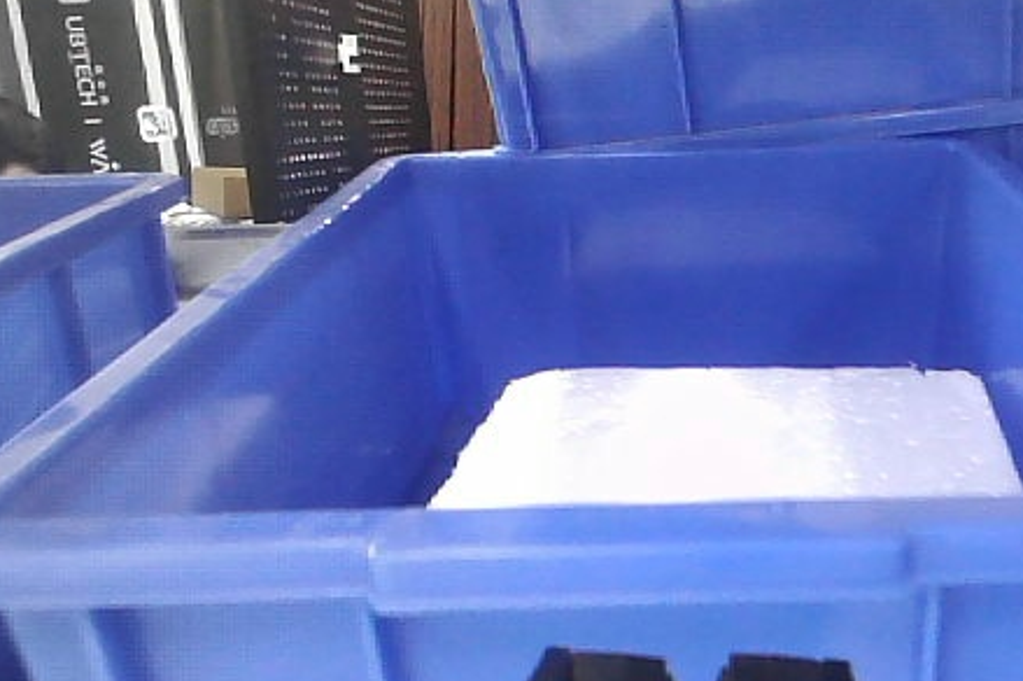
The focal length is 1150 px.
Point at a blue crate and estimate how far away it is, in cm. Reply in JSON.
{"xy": [273, 649], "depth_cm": 28.2}
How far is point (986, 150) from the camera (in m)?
0.642
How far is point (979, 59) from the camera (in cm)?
65.4
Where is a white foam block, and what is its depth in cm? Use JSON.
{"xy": [574, 437], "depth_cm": 53.1}
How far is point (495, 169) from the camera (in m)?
0.687
